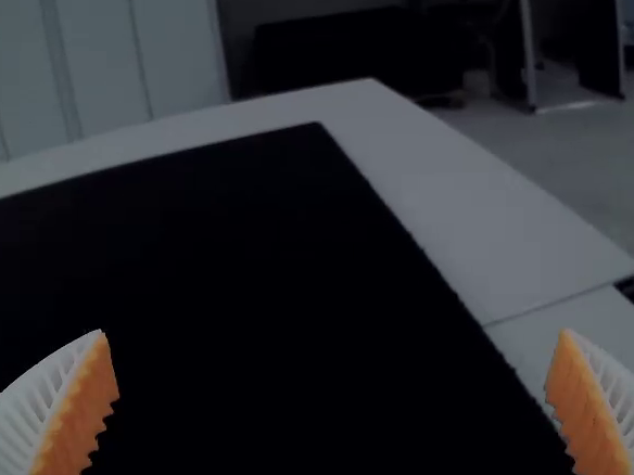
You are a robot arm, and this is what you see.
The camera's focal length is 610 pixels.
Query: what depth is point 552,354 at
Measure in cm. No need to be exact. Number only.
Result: 41
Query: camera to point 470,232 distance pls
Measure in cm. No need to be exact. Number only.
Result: 59
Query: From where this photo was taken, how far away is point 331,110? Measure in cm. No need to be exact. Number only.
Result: 101
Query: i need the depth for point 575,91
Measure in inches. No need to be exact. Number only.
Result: 141
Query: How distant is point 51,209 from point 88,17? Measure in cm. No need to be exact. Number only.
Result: 272
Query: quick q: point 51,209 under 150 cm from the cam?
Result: yes
